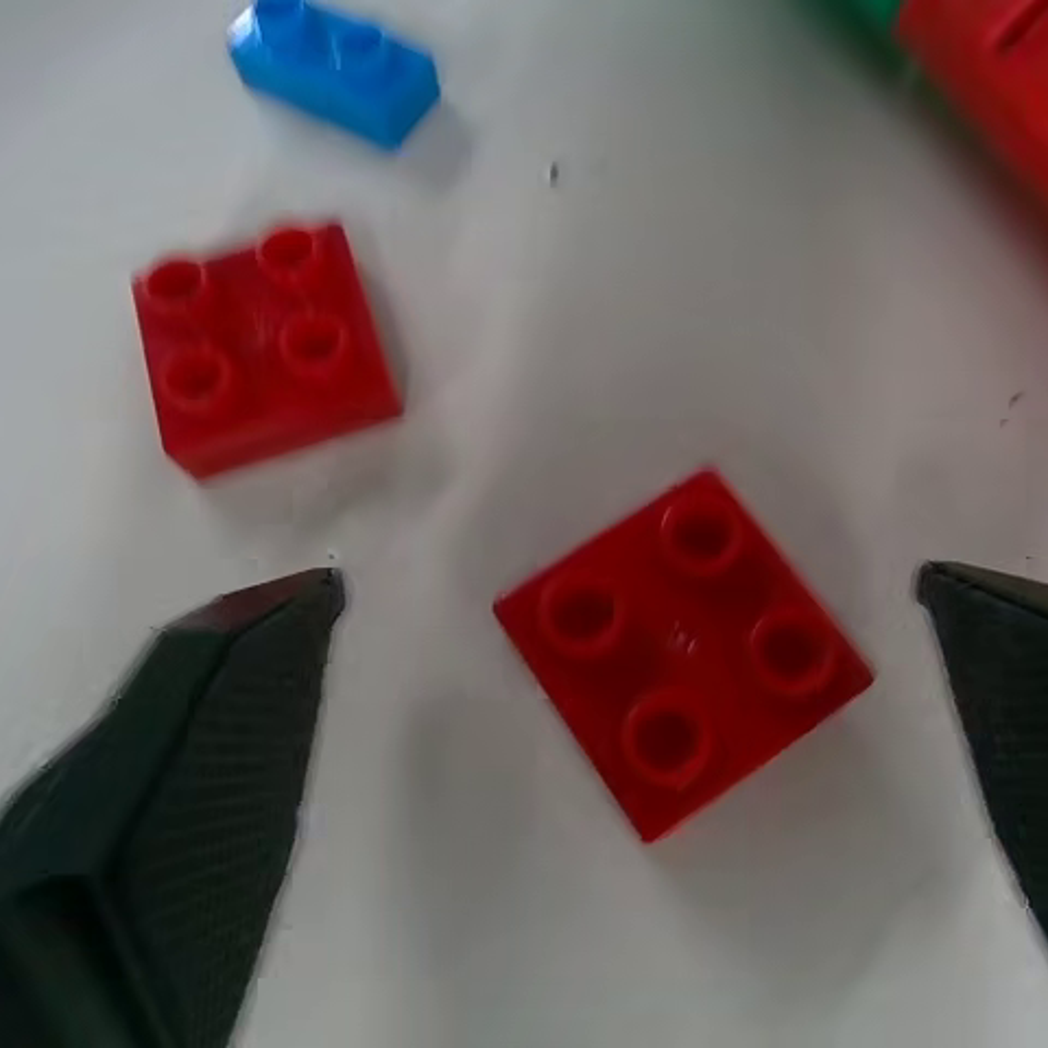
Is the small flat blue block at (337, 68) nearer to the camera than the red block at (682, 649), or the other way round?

the red block

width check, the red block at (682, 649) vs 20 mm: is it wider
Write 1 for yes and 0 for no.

1

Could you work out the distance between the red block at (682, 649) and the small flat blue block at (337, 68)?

0.124 m

